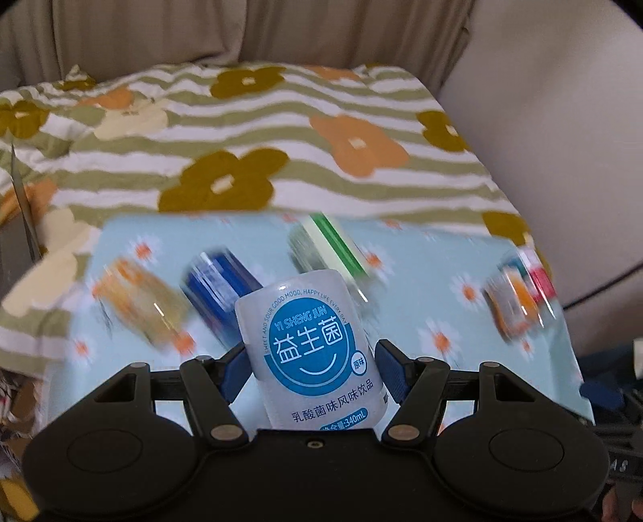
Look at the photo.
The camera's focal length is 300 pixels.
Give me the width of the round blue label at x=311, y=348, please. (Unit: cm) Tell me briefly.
The real width of the round blue label at x=311, y=348 is roughly 3.6 cm.

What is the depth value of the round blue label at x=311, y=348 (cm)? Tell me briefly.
From the viewpoint of this photo, the round blue label at x=311, y=348 is 11.9 cm away.

